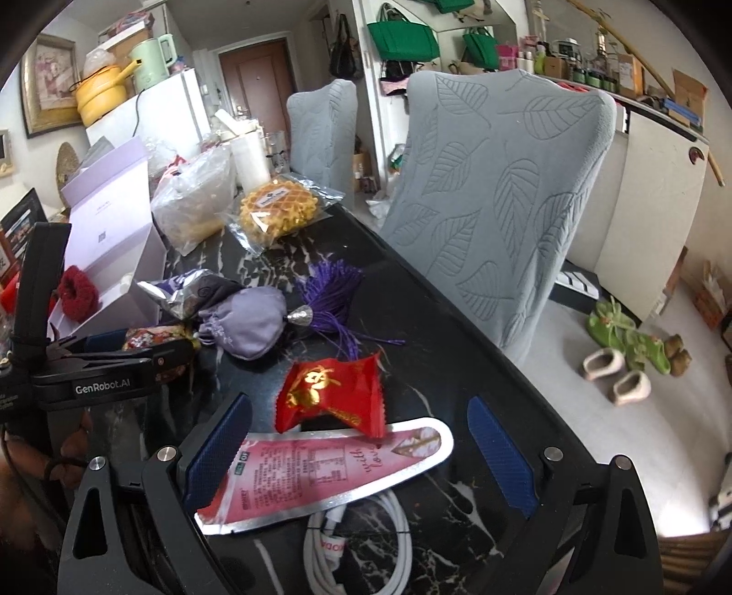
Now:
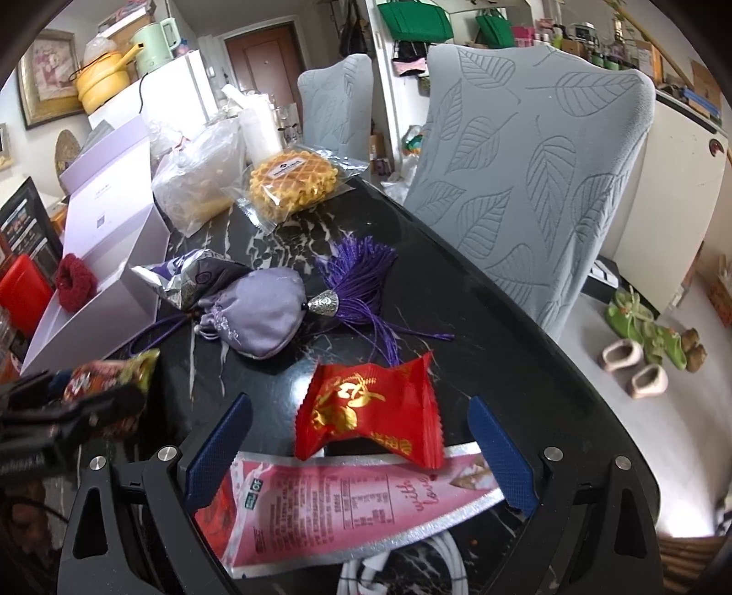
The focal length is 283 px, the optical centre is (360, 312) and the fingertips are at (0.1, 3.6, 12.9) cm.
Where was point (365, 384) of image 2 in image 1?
[326, 372]
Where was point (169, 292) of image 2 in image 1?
[172, 304]
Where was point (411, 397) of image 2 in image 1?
[362, 385]
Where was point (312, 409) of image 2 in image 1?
[287, 394]
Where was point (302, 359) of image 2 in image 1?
[282, 361]
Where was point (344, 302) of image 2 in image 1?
[317, 314]
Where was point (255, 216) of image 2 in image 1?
[245, 240]
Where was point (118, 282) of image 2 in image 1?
[126, 295]
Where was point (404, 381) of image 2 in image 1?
[357, 372]
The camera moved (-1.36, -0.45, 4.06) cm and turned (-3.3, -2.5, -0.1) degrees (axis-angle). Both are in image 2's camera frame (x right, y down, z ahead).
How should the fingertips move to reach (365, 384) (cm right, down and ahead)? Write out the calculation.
Same point in image 1: (326, 372)
Lens distortion: small
Corrected for the turn = (326, 372) rotated by (3.3, 2.5, 0.1) degrees = (339, 355)
Disparity in y = 355 - 384 = -29 px
Pixels from centre = 355 - 312 = 43 px
Depth = (focal length * move down - pixels from centre * move ahead) / disparity = (283 * (-0.45) - 43 * 4.06) / (-29) = (-127.35 - 174.58) / (-29) = -301.93 / (-29) = 10.4 cm
Right of the camera = (x - centre x) * depth / focal length = (365 - 360) * 10.4 / 283 = 0.2 cm
Down from the camera = (y - centre y) * depth / focal length = (384 - 312) * 10.4 / 283 = 2.6 cm
From the fingertips = (right, down, depth) - fingertips = (0.2, 2.6, 10.4) - (0.1, 3.6, 12.9) = (0.1, -1.0, -2.5) cm
Is that point where the fingertips would close? maybe
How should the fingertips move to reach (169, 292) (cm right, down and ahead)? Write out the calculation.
Same point in image 1: (172, 304)
Lens distortion: too large to triangulate
Depth ≈ 18.1 cm
Right of the camera ≈ -14.6 cm
Down from the camera ≈ -1.6 cm
From the fingertips = (right, down, depth) - fingertips = (-14.6, -1.6, 18.1) - (0.1, 3.6, 12.9) = (-14.7, -5.2, 5.2) cm
Is that point where the fingertips would close? no
